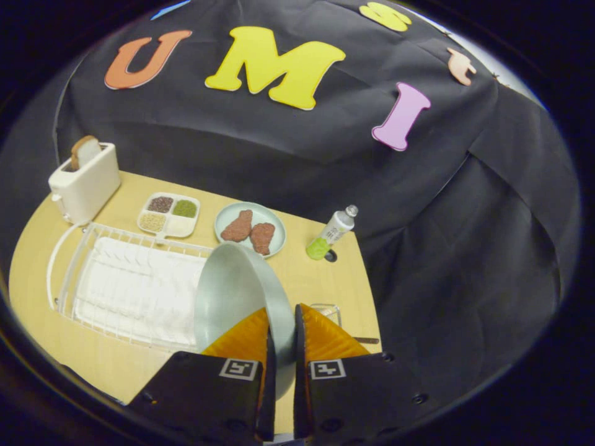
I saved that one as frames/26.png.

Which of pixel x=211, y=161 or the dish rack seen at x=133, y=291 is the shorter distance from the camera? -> The dish rack seen at x=133, y=291
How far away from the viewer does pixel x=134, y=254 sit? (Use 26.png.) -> Approximately 34.5cm
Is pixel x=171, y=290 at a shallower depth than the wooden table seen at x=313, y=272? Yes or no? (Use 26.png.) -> Yes
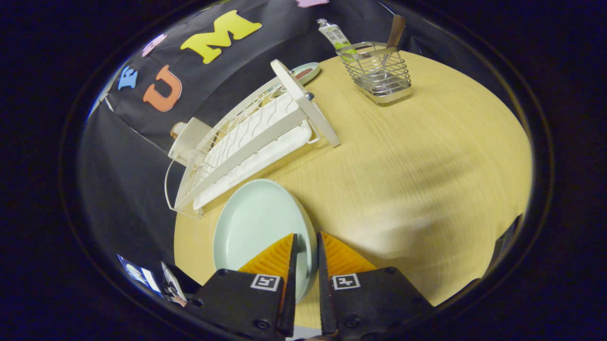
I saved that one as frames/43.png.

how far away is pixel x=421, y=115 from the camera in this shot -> Approximately 15.7cm
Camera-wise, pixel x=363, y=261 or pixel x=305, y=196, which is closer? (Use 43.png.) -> Pixel x=363, y=261
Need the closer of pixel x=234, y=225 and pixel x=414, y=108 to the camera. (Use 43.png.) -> Pixel x=414, y=108
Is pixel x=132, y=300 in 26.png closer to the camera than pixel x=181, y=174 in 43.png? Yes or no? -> Yes
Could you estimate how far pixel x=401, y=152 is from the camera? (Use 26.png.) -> Approximately 62.6cm
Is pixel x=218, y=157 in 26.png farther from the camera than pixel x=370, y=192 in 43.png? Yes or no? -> Yes
